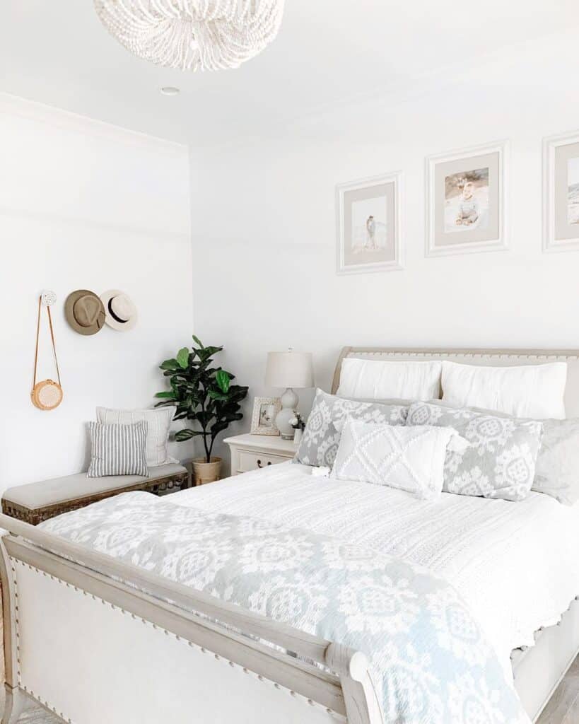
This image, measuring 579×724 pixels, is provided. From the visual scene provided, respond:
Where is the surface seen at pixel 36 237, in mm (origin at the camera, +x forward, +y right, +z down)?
(3701, -1535, -752)

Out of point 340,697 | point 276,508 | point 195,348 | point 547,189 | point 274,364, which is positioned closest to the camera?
point 340,697

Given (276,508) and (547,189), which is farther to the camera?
(547,189)

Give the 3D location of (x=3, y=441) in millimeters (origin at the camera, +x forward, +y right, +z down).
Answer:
(3557, -1664, 464)

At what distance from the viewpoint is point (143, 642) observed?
159 centimetres

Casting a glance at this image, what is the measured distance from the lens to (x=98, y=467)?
146 inches

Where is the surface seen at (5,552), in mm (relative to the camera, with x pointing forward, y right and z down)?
(2055, -957, 641)

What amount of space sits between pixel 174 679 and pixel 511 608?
3.04 feet

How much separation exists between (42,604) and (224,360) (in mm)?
2704

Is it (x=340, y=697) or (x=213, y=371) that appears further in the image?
(x=213, y=371)

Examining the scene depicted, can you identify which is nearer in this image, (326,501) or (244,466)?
(326,501)

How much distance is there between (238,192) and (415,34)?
179 centimetres

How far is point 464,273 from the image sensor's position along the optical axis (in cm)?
326

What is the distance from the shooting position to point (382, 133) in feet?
11.6

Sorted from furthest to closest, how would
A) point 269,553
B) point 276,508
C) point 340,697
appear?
point 276,508 > point 269,553 > point 340,697

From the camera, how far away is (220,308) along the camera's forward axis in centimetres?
447

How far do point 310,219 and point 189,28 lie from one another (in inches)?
85.3

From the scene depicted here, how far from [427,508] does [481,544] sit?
0.38 m

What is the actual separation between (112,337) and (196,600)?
300 cm

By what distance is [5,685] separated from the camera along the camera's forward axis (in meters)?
2.07

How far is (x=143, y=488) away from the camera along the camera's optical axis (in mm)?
3730

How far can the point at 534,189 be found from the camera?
3000 mm

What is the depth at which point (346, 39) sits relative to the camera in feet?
9.31
